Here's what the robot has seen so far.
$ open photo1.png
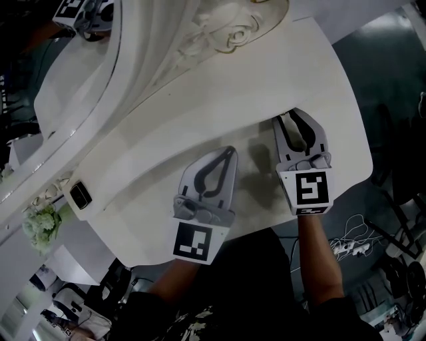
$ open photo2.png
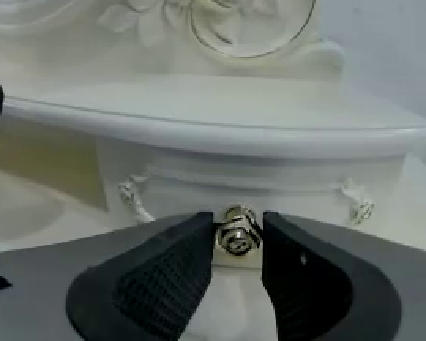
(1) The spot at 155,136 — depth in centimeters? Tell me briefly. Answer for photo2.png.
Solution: Somewhere near 11.0 centimetres.
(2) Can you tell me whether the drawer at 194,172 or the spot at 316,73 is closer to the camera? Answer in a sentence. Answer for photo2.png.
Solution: It's the drawer at 194,172.
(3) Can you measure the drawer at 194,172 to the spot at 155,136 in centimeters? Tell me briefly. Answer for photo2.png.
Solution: Looks like 2.5 centimetres.
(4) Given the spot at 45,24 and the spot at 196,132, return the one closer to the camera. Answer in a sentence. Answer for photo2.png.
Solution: I'd say the spot at 196,132.
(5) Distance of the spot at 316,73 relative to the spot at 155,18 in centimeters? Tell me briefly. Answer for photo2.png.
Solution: About 15.8 centimetres apart.
